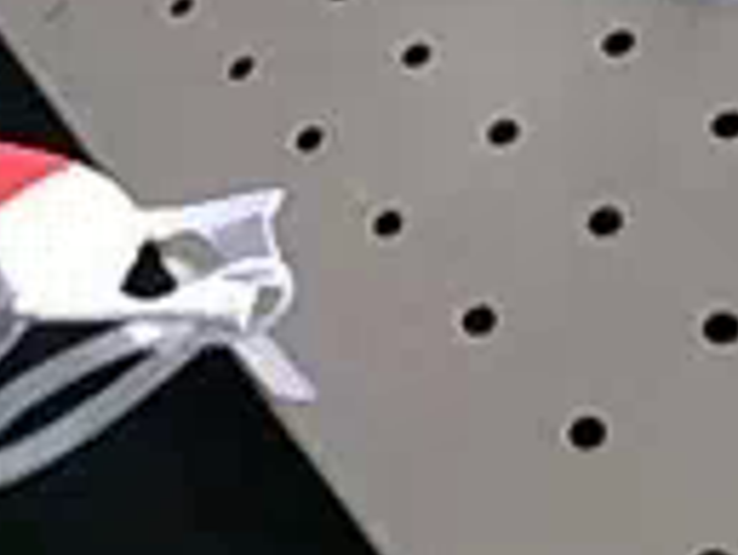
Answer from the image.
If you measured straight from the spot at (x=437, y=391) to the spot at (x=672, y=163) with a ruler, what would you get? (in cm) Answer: 6.1
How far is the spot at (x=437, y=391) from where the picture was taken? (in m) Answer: 0.233
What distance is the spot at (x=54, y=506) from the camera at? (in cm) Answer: 25.7
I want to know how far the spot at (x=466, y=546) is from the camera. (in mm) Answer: 218
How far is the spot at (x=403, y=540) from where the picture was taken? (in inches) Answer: 8.7
